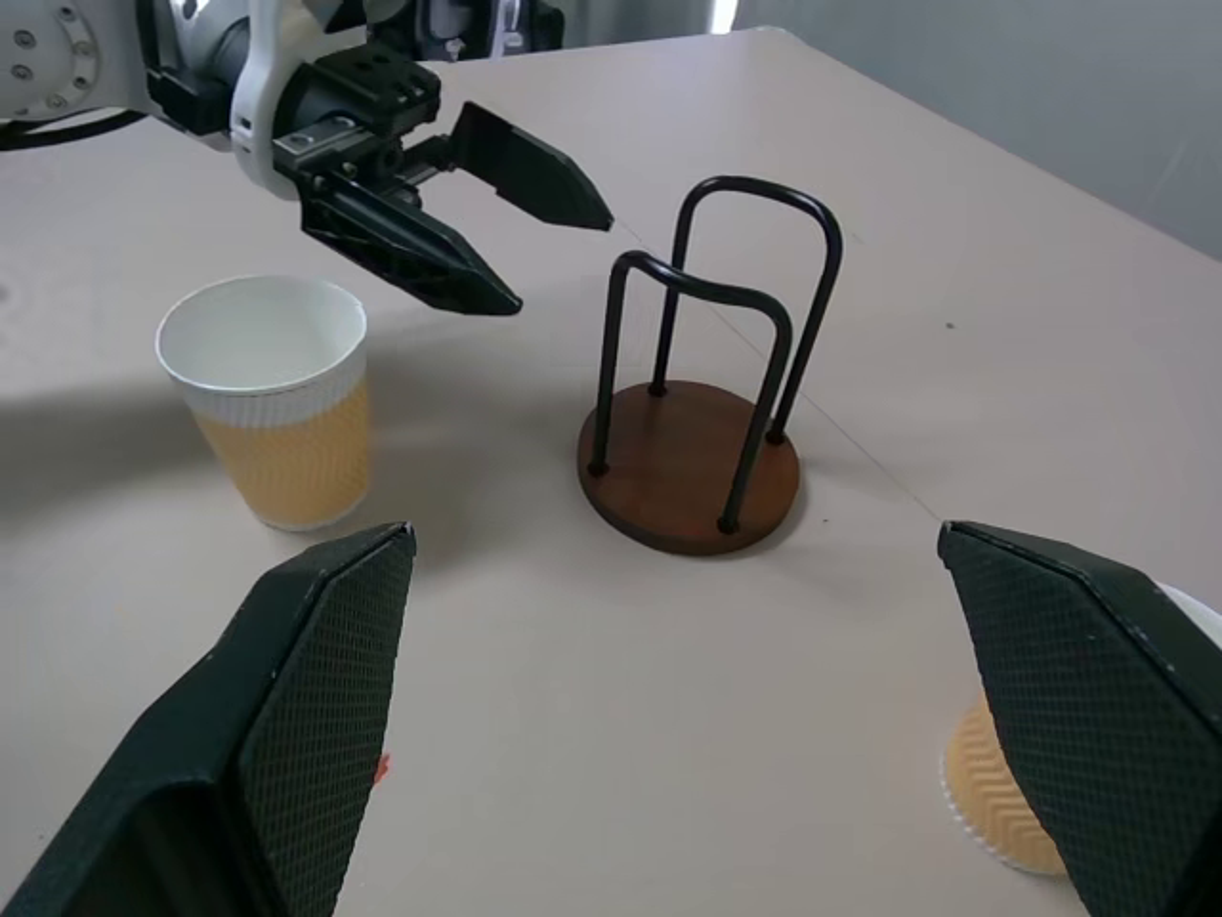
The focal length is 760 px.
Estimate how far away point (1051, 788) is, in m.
0.079
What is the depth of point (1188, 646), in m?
0.067
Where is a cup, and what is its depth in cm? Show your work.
Pixel: (260, 352)
Edges: (262, 277), (262, 520)
Size in the image = 520 - 277 = 243 px
Physical size: about 9.7 cm
Distance = focal length * physical size / size in the image = 760 * 9.7 / 243 = 30.3 cm
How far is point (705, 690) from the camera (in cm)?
27.2
